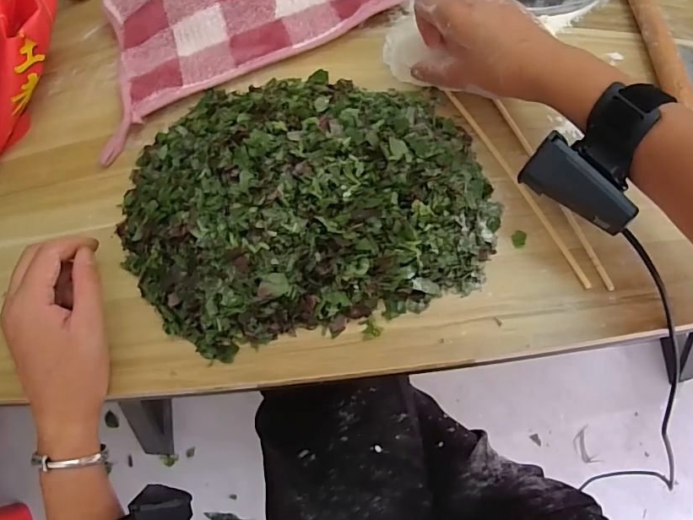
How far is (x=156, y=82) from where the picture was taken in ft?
1.34

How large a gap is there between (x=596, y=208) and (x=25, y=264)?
36.1cm

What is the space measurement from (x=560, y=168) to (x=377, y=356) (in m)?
0.16

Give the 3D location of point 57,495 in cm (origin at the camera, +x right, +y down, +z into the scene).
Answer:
(-18.1, 13.9, 26.0)

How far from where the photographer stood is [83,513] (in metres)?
0.26

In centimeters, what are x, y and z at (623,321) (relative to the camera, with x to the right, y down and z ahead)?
(19.1, 4.1, 32.4)

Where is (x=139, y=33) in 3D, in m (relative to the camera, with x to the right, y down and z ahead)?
(-0.196, -0.214, 0.428)

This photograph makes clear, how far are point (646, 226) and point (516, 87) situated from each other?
143 mm

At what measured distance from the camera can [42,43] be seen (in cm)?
34.9

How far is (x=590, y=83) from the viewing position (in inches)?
11.16

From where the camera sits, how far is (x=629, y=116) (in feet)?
0.86

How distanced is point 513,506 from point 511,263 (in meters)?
0.25

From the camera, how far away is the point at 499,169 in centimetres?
36.7

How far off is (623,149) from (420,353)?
0.588ft

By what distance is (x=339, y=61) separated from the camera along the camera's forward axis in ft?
1.36

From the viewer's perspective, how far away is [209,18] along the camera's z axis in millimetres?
426

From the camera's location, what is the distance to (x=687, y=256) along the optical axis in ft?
1.08

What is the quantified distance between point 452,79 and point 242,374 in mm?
249
